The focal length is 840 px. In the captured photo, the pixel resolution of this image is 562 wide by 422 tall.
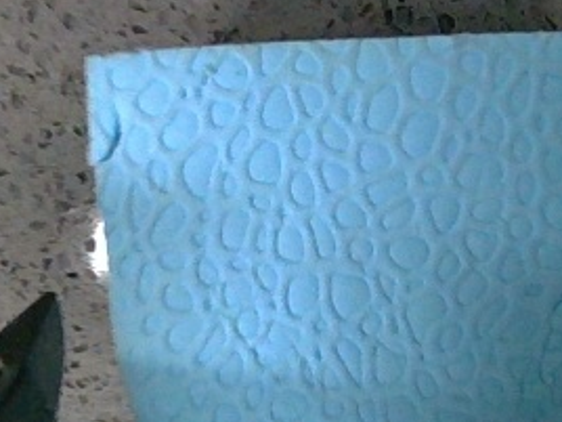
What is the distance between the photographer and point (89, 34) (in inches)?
5.41

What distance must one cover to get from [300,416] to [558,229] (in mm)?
30

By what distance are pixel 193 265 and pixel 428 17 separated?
67 millimetres

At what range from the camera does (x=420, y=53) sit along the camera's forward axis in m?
0.075

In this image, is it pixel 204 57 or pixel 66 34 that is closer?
pixel 204 57

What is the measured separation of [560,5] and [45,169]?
89 mm

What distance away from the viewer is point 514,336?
0.079 metres

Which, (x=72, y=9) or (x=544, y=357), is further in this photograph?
(x=72, y=9)

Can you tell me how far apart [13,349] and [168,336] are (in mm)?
19

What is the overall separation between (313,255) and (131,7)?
2.88 inches

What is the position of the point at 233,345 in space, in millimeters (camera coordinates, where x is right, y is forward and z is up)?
(-5, 82, -13)

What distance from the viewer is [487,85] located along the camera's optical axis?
0.075 meters

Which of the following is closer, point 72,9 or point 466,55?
point 466,55

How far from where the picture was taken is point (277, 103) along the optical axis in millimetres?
77

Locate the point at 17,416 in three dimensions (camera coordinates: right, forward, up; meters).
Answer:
(-0.027, 0.087, -0.021)

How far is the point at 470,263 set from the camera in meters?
0.078

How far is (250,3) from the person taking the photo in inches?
5.21

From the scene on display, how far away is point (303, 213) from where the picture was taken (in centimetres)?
7.8

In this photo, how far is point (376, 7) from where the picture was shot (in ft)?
0.425

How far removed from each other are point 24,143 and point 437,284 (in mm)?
89

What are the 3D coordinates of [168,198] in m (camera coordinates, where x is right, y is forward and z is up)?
(-0.011, 0.080, 0.001)
